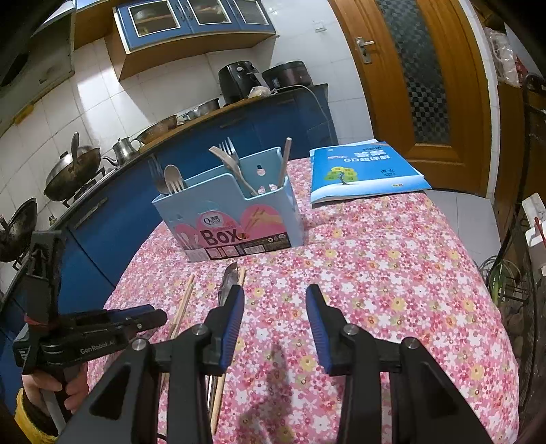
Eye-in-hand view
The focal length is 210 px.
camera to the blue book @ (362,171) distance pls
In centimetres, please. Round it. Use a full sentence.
The camera sees the blue book @ (362,171) at a depth of 34 centimeters.
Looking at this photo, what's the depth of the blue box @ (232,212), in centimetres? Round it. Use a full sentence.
The blue box @ (232,212) has a depth from the camera of 24 centimeters.
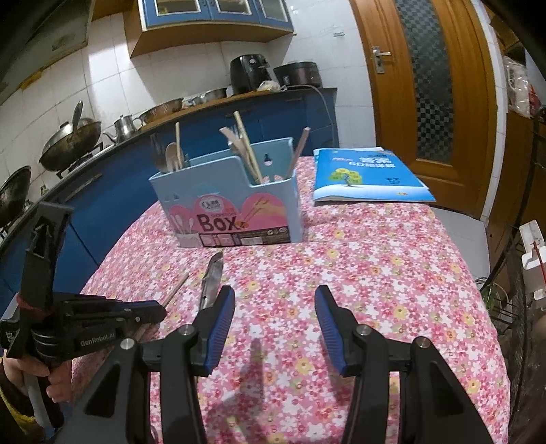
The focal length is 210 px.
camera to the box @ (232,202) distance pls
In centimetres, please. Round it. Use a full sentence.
The camera sees the box @ (232,202) at a depth of 23 centimeters.
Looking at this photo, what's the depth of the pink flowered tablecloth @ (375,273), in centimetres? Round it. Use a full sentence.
The pink flowered tablecloth @ (375,273) has a depth from the camera of 18 centimeters.
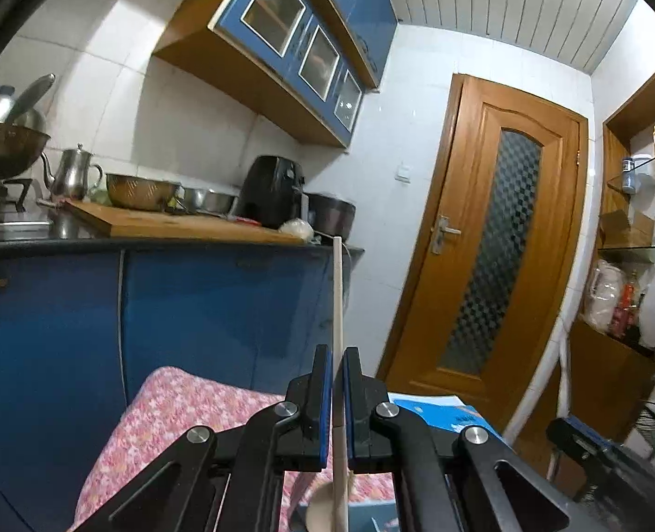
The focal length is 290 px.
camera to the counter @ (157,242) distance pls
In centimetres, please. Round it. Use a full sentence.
The camera sees the counter @ (157,242) at a depth of 41 centimeters.
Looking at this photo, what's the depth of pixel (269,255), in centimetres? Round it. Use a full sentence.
Pixel (269,255) has a depth from the camera of 76 centimeters.
